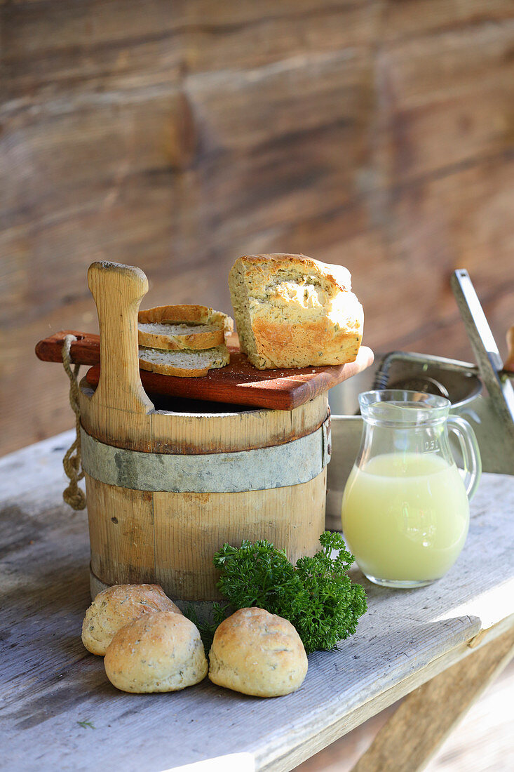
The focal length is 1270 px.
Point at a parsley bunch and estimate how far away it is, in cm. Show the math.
Position in the image: (296, 588)
Opposite edges: (214, 557), (363, 611)
Size in pixels = √((363 − 214)² + (611 − 557)²) = 158 px
Physical size ≈ 14.1 cm
Depth = focal length × physical size / size in pixels = 1270 × 14.1 / 158 = 113.3 cm
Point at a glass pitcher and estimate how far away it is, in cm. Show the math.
Position in the image: (408, 489)
Opposite edges: (402, 587), (416, 392)
Size in pixels = √((416 − 402)² + (587 − 392)²) = 196 px
Physical size ≈ 18.7 cm
Depth = focal length × physical size / size in pixels = 1270 × 18.7 / 196 = 121.2 cm
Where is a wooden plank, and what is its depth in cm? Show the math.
Position in the image: (221, 379)
Opposite edges: (38, 356), (369, 365)
Size in pixels = √((369 − 38)² + (365 − 356)²) = 331 px
Physical size ≈ 30.2 cm
Depth = focal length × physical size / size in pixels = 1270 × 30.2 / 331 = 115.9 cm
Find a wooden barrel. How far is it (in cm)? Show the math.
Position in the image: (186, 467)
Opposite edges: (90, 268), (293, 560)
Size in pixels = √((293 − 90)² + (560 − 268)²) = 356 px
Physical size ≈ 32.1 cm
Depth = focal length × physical size / size in pixels = 1270 × 32.1 / 356 = 114.5 cm
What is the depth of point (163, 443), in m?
1.131
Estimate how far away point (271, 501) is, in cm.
116.5
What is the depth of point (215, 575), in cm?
116.0
